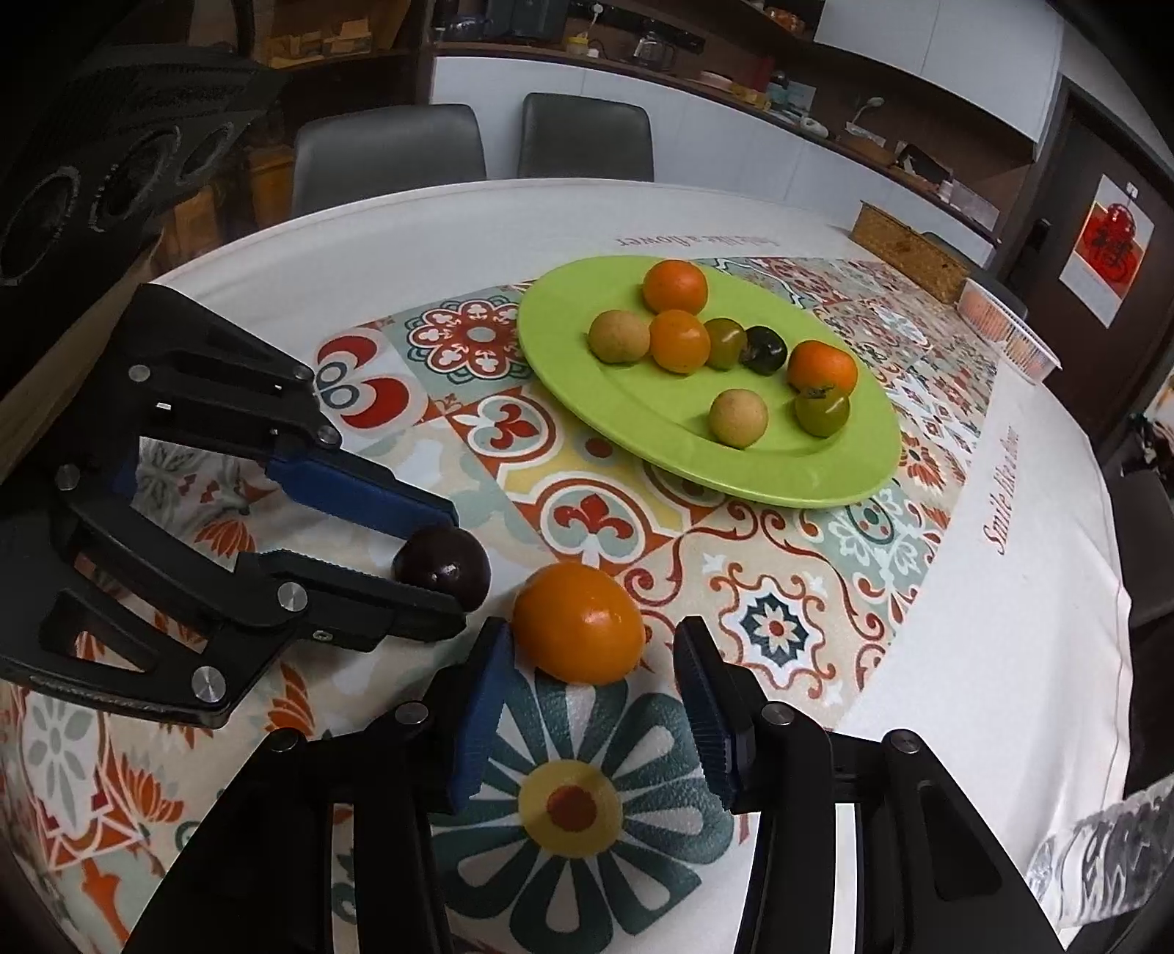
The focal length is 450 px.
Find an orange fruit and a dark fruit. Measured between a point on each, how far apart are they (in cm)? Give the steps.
Orange fruit: pixel (580, 624), depth ≈ 11.0 cm
Dark fruit: pixel (442, 566), depth ≈ 11.6 cm
Difference in the image plane ≈ 4.0 cm
Depth difference = 11.6 − 11.0 = 0.6 cm
Total distance = √(difference in the image plane² + depth difference²) = √(4.0² + 0.6²) = 4.0 cm
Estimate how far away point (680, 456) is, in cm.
16.2
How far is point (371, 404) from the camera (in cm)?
17.9
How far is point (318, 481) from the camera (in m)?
0.107
